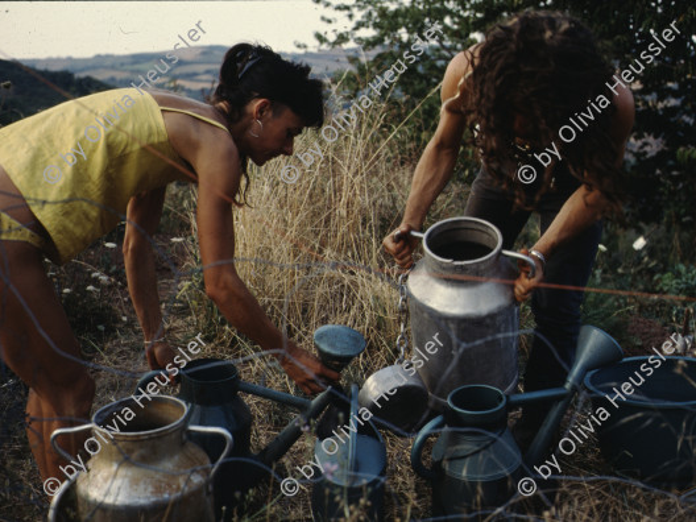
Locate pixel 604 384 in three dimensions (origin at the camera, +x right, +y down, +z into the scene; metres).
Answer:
(1.09, 0.52, 2.58)

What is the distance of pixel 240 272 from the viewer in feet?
12.3

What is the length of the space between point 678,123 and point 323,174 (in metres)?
3.26

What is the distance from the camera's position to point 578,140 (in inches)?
83.9

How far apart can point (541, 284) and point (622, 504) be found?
89 centimetres

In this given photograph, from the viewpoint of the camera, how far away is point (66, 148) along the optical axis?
1.96m

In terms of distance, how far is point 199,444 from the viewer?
2025mm

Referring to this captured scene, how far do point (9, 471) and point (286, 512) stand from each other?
97cm

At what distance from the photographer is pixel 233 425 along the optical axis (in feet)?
6.73

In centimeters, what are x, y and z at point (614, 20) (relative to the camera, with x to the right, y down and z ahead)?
(215, -194, 489)

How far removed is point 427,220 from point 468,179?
1137 millimetres

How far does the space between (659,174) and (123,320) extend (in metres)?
4.67

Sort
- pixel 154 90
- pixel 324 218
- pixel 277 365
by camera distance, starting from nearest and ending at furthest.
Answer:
1. pixel 154 90
2. pixel 277 365
3. pixel 324 218

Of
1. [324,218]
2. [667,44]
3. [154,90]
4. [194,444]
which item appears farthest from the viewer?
[667,44]

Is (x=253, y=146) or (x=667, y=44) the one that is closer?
(x=253, y=146)

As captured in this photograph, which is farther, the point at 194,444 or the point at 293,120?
the point at 293,120

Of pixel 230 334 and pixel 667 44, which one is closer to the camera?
pixel 230 334

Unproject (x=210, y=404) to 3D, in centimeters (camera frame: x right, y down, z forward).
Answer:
(-46, 48, 206)

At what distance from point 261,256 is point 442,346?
1.75m

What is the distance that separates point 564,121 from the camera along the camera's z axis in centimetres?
199

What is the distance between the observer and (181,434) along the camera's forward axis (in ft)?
5.83

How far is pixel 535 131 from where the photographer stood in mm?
2035

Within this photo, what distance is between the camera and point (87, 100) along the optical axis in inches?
82.1
